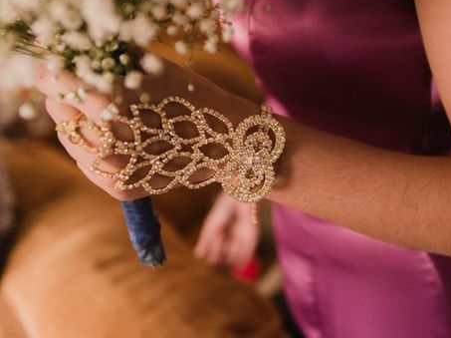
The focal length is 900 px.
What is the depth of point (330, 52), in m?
0.707
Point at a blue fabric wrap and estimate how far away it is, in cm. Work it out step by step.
Pixel: (144, 231)
Edge pixels: (133, 200), (155, 265)
Size in pixels = sqrt((155 - 133)^2 + (265 - 200)^2) = 69 px
Actual size ≈ 5.1 cm
Depth = focal length * actual size / size in pixels = 900 * 5.1 / 69 = 66.5 cm
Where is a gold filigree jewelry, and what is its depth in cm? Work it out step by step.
Pixel: (184, 149)
Edge pixels: (57, 129), (280, 155)
Size in pixels = sqrt((280 - 57)^2 + (155 - 129)^2) = 225 px
Actual size ≈ 14.7 cm
Depth = focal length * actual size / size in pixels = 900 * 14.7 / 225 = 58.8 cm
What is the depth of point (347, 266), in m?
0.849
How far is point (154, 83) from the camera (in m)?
0.569
